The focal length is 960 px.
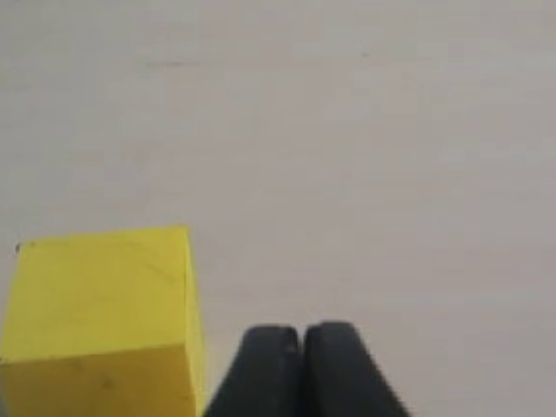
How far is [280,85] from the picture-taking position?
517 mm

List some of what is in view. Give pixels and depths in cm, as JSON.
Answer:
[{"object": "yellow cube", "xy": [100, 353], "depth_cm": 28.9}]

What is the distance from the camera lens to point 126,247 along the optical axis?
32.4 centimetres

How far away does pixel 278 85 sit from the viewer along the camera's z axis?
0.518 metres

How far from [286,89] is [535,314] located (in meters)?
0.201

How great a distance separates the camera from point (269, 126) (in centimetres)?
48.3

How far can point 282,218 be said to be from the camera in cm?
42.1

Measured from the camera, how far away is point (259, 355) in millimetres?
108

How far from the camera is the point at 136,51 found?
0.560 metres

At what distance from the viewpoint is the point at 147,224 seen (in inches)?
16.68

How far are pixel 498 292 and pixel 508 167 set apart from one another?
0.086m

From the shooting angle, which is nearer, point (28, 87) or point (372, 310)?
point (372, 310)

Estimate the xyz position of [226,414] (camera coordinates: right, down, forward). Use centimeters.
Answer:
(-0.5, 2.0, 9.5)

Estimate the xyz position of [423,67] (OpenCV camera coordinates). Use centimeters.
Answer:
(8.0, -7.7, 52.4)

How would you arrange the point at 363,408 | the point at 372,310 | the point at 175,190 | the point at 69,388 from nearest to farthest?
the point at 363,408
the point at 69,388
the point at 372,310
the point at 175,190

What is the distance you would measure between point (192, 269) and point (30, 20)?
0.324 m

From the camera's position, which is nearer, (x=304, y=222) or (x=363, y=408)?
(x=363, y=408)

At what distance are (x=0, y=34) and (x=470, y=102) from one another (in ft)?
0.949
